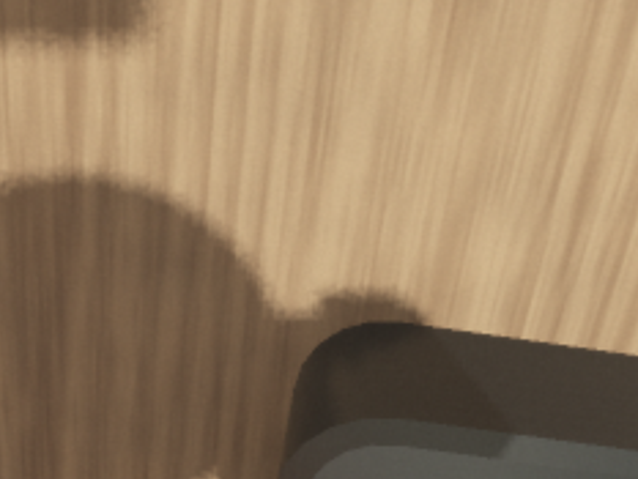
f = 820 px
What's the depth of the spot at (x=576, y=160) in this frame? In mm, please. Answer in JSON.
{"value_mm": 172}
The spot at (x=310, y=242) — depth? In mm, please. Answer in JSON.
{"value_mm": 184}
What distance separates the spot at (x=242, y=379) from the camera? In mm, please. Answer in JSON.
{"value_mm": 199}
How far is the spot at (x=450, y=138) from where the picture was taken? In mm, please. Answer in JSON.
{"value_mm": 173}
